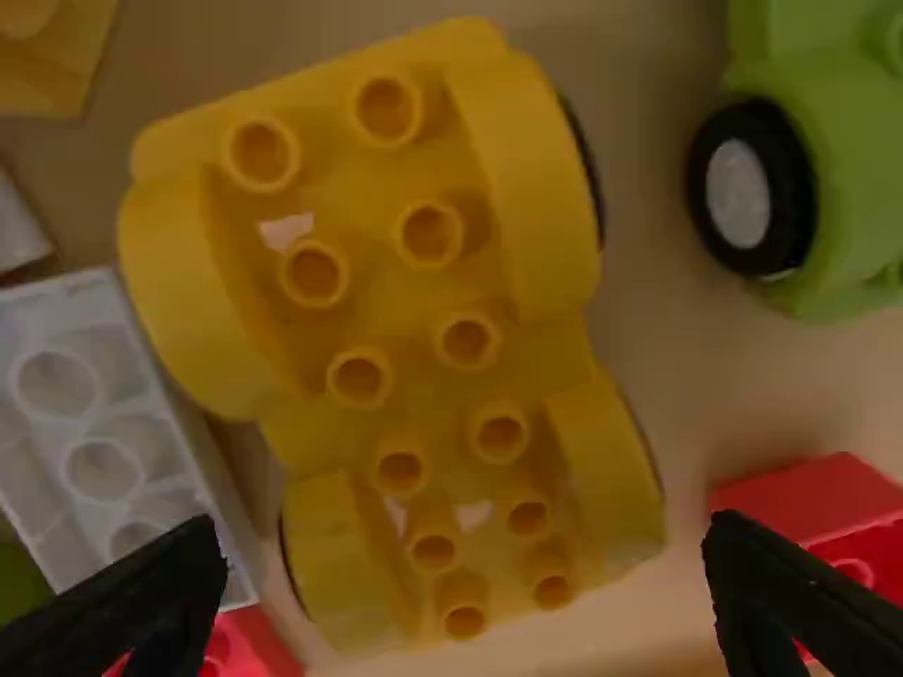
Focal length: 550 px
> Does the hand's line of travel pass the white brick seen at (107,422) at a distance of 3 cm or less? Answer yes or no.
no
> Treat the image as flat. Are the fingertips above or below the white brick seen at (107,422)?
In the image, the fingertips are below the white brick seen at (107,422).
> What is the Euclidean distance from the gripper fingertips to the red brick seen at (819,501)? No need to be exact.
7 cm from the fingertips.
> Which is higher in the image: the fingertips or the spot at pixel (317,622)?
In the image, the fingertips appear higher than the spot at pixel (317,622).
